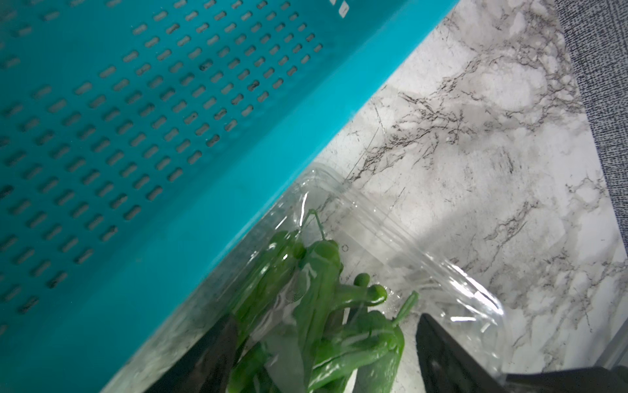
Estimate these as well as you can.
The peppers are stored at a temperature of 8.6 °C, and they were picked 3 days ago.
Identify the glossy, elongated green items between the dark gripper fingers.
They are green peppers.
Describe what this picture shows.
A gripper reaches toward green peppers in a clear plastic container beside a teal perforated basket on a white marble-patterned surface.
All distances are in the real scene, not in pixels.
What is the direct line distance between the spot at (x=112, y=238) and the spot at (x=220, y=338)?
Somewhere around 8.9 centimetres.
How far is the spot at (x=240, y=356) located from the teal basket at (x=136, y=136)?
About 12.3 centimetres.
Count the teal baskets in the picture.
One basket
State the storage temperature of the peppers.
8.6 °C
